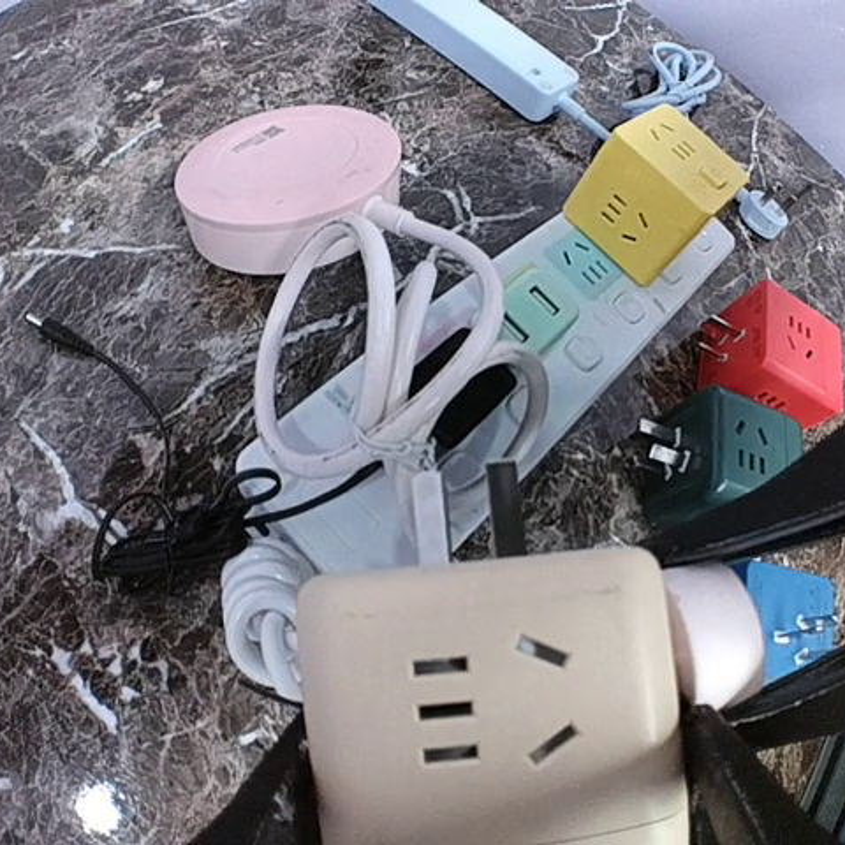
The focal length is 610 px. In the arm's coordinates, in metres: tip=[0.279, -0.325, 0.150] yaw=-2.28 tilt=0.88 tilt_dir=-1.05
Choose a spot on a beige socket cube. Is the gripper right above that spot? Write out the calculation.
Beige socket cube: at (493, 703)
Where the gripper would land: (522, 745)
Error right in the image ≈ -0.011 m
Error up in the image ≈ 0.009 m
Image right, in the arm's axes = (cos(yaw), sin(yaw)) = (cos(-2.28), sin(-2.28)) = (-0.651, -0.759)
Image up, in the arm's axes = (-sin(yaw), cos(yaw)) = (0.759, -0.651)
Move = error right * image right + error up * image up = -0.011 * (-0.651, -0.759) + 0.009 * (0.759, -0.651) = (0.014, 0.002) m
Target = tip + move = (0.279, -0.325) + (0.014, 0.002) = (0.293, -0.323) m
Distance to move = sqrt(0.014^2 + 0.002^2) = 0.014 m
Lined up (within 0.02 m)? 0.014 < 0.02, so yes
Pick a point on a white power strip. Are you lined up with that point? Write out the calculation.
White power strip: at (580, 312)
Where the gripper would land: (522, 745)
Error right in the image ≈ 0.074 m
Error up in the image ≈ 0.166 m
Image right, in the arm's axes = (cos(yaw), sin(yaw)) = (cos(-2.28), sin(-2.28)) = (-0.651, -0.759)
Image up, in the arm's axes = (-sin(yaw), cos(yaw)) = (0.759, -0.651)
Move = error right * image right + error up * image up = 0.074 * (-0.651, -0.759) + 0.166 * (0.759, -0.651) = (0.078, -0.164) m
Target = tip + move = (0.279, -0.325) + (0.078, -0.164) = (0.357, -0.489) m
Distance to move = sqrt(0.078^2 + (-0.164)^2) = 0.182 m
Lined up (within 0.02 m)? 0.182 >= 0.02, so no
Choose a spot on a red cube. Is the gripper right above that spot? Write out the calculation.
Red cube: at (775, 351)
Where the gripper would land: (522, 745)
Error right in the image ≈ 0.168 m
Error up in the image ≈ 0.151 m
Image right, in the arm's axes = (cos(yaw), sin(yaw)) = (cos(-2.28), sin(-2.28)) = (-0.651, -0.759)
Image up, in the arm's axes = (-sin(yaw), cos(yaw)) = (0.759, -0.651)
Move = error right * image right + error up * image up = 0.168 * (-0.651, -0.759) + 0.151 * (0.759, -0.651) = (0.005, -0.226) m
Target = tip + move = (0.279, -0.325) + (0.005, -0.226) = (0.284, -0.551) m
Distance to move = sqrt(0.005^2 + (-0.226)^2) = 0.226 m
Lined up (within 0.02 m)? 0.226 >= 0.02, so no
